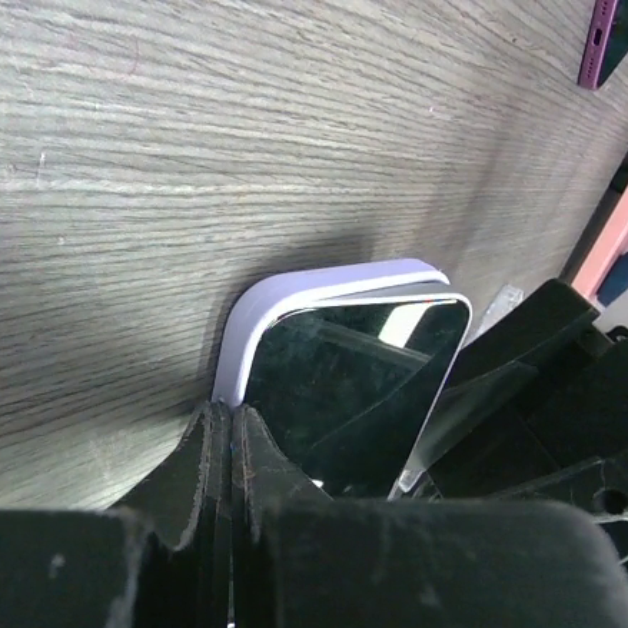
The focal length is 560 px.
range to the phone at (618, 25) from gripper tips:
25 centimeters
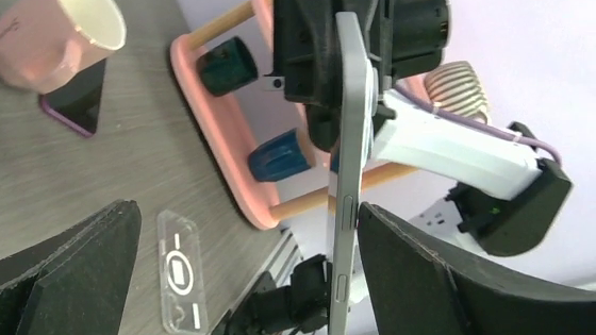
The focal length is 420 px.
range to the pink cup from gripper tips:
28 centimeters
